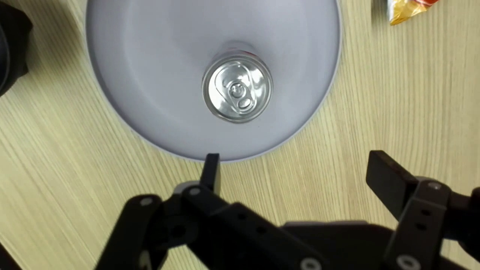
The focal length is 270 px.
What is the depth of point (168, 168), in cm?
35.6
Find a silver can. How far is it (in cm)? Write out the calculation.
Pixel: (237, 83)
Endpoints: (207, 68), (270, 99)
Apparent span = √((270 - 207)² + (99 - 68)²) = 70 px
Physical span ≈ 5.3 cm
Depth = focal length × physical span / apparent span = 270 × 5.3 / 70 = 20.4 cm
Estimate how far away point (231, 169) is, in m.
0.357
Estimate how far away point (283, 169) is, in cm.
35.9
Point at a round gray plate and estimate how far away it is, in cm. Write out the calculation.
Pixel: (155, 38)
Endpoints: (98, 80), (332, 80)
Apparent span = 332 - 98 = 234 px
Physical span ≈ 25.6 cm
Depth = focal length × physical span / apparent span = 270 × 25.6 / 234 = 29.5 cm
